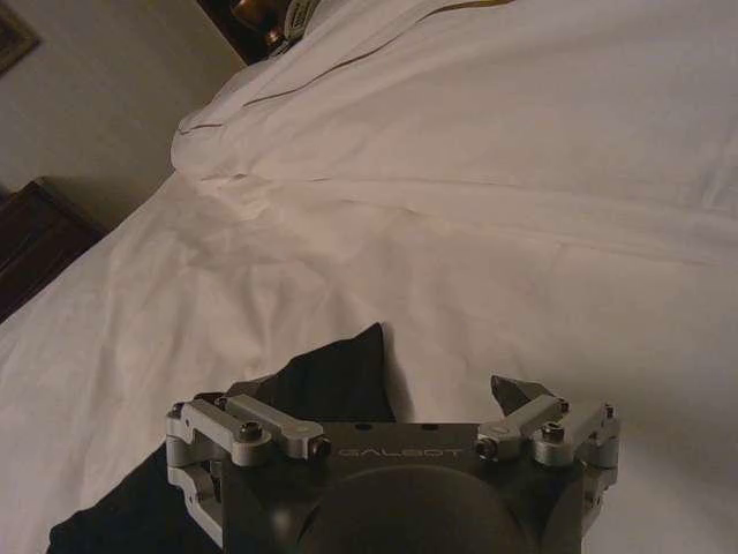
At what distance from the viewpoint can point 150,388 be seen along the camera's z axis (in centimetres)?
48.3

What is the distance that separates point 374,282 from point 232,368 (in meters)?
0.164

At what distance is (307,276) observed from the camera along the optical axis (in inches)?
18.44

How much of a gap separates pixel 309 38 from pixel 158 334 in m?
0.443

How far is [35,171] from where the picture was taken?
2.779 m

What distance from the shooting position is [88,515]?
39.7 centimetres

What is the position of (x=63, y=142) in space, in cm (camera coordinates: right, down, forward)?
(-189.2, -87.7, 281.6)

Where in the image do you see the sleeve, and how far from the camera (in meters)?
[340, 374], 0.312 meters

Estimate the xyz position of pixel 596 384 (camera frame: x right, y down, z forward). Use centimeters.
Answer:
(11.0, 4.9, 21.2)

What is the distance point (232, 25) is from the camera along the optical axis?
2.936 meters

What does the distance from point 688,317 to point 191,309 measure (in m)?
0.490

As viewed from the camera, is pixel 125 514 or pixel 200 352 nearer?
pixel 125 514

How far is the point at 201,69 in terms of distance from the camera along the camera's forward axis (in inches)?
121.82

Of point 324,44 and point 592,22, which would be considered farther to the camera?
point 324,44

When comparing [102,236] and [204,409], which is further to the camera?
[102,236]

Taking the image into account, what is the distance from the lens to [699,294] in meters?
0.206

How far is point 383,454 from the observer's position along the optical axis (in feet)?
0.390

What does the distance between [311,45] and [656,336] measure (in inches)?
22.06
